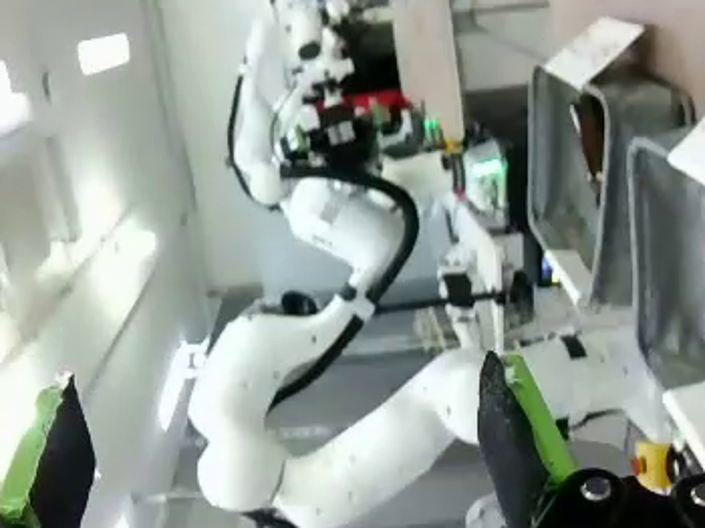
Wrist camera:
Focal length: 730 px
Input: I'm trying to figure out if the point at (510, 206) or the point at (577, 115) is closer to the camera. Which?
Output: The point at (577, 115) is in front.
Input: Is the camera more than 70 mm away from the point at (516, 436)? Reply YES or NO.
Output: YES
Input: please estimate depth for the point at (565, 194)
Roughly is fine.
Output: It's 856 mm away.
